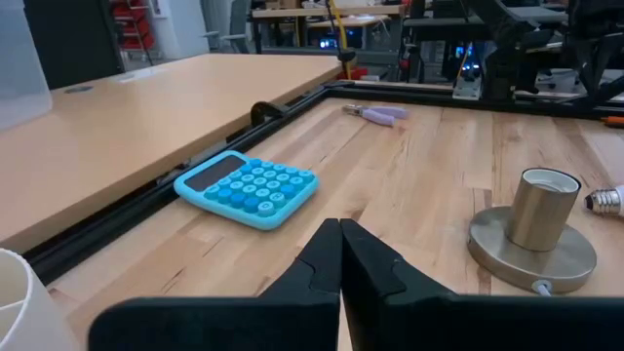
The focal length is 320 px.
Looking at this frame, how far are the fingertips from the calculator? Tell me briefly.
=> From the end effector fingertips to the calculator it is 26.4 cm.
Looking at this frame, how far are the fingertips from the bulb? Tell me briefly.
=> From the end effector fingertips to the bulb it is 36.1 cm.
